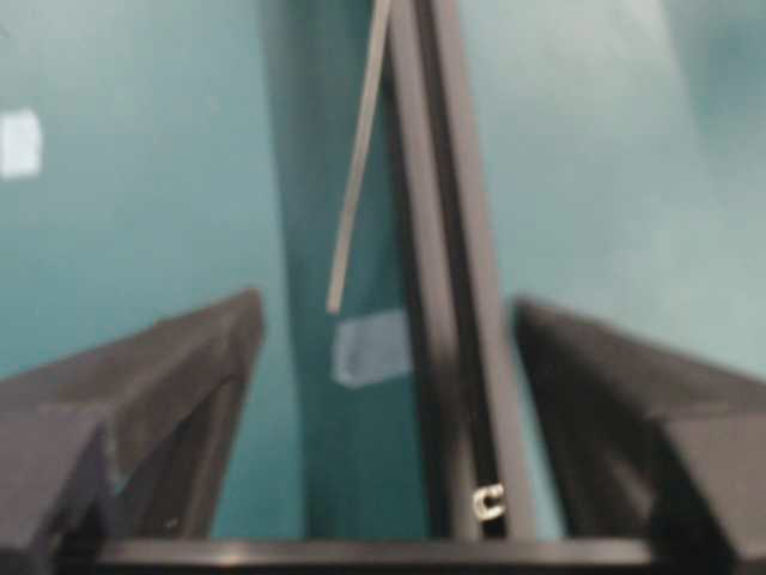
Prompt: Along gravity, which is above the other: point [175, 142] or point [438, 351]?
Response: It's point [438, 351].

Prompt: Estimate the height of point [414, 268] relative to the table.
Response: Its height is 3.0 cm.

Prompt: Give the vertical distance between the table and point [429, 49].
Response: Its height is 3.2 cm.

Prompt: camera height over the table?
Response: It's 19.9 cm up.

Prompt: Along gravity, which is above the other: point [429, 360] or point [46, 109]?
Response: Point [429, 360] is higher.

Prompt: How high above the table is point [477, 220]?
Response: It's 3.6 cm up.

